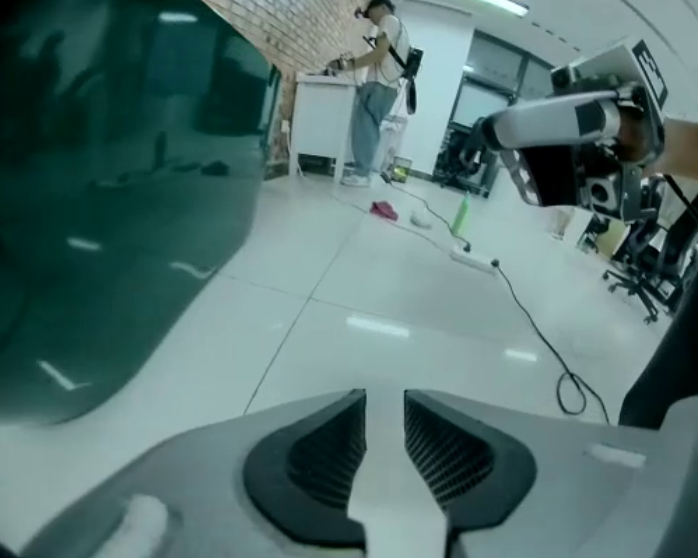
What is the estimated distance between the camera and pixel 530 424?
50 mm

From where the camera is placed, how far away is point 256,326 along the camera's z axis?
0.423 m

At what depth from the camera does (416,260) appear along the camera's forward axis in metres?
0.722

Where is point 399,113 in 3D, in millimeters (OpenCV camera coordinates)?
(619, -2292, 2456)

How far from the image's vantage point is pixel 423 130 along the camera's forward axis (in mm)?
2613

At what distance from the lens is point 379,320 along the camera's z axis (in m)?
0.467

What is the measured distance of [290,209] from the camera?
1.013 meters

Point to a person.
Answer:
(379, 76)

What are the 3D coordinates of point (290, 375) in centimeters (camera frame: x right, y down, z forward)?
(-10.4, 16.3, 34.1)

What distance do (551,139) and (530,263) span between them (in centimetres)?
115.6

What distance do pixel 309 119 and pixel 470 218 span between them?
1.444 meters

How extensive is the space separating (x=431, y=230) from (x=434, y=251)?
0.266 m

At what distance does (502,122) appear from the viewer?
8.8 cm

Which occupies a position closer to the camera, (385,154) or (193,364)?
(193,364)

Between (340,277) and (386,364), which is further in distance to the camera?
(340,277)

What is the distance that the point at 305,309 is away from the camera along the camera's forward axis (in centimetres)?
47.7

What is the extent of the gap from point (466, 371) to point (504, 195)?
337.8 centimetres

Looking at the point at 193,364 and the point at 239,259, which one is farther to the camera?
the point at 239,259
